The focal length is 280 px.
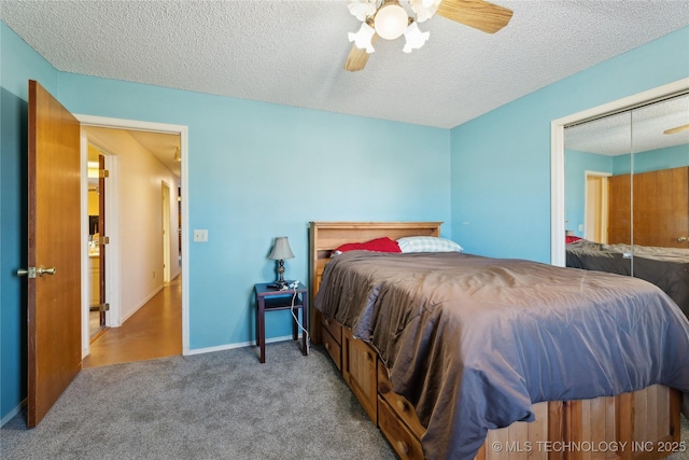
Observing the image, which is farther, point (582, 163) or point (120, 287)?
point (120, 287)

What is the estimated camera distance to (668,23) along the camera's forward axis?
170 centimetres

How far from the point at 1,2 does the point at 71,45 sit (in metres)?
0.37

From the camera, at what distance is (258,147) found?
9.12 feet

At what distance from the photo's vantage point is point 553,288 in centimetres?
126

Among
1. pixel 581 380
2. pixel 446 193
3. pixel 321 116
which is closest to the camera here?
pixel 581 380

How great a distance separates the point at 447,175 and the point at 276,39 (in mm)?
2538

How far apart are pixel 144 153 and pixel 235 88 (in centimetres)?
262

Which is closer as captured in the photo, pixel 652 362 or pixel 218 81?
pixel 652 362

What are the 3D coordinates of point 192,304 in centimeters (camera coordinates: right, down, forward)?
(-140, 68, 259)

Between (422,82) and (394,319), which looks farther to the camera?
(422,82)

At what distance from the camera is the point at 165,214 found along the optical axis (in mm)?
5840

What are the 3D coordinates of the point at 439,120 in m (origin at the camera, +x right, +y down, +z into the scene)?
(1.11, -1.27, 3.28)

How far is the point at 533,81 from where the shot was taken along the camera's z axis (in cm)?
238

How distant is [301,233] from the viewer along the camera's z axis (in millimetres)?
2939

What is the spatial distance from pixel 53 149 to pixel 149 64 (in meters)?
0.89

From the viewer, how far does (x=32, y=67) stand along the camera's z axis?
1.93 m

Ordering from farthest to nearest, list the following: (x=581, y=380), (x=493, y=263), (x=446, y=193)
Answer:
1. (x=446, y=193)
2. (x=493, y=263)
3. (x=581, y=380)

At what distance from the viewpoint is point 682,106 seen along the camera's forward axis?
6.00 ft

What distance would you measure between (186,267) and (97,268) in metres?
2.14

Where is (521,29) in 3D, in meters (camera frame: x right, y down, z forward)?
(1.10, -1.24, 1.75)

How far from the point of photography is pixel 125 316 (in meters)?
3.48

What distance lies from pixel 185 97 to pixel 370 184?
6.50 ft
